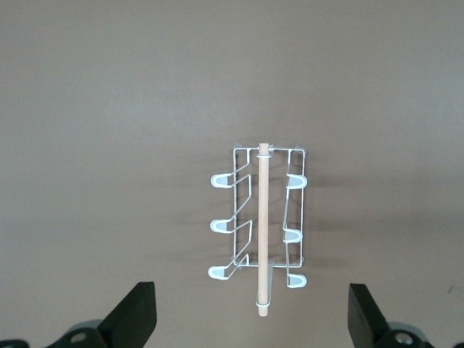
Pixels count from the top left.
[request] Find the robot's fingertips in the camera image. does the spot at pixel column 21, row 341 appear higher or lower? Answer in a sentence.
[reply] In the camera image, the spot at pixel column 21, row 341 appears lower than the robot's fingertips.
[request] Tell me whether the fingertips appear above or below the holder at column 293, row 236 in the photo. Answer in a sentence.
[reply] The fingertips appear below the holder at column 293, row 236 in the photo.
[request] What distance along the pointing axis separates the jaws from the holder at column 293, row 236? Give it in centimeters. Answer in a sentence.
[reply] The fingertips would draw level with the holder at column 293, row 236 after a forward move of 30.4 centimeters.
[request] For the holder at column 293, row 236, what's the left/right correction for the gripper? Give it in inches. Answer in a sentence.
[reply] The lateral move that lines the hand up with the holder at column 293, row 236 is 1.5 inches right.
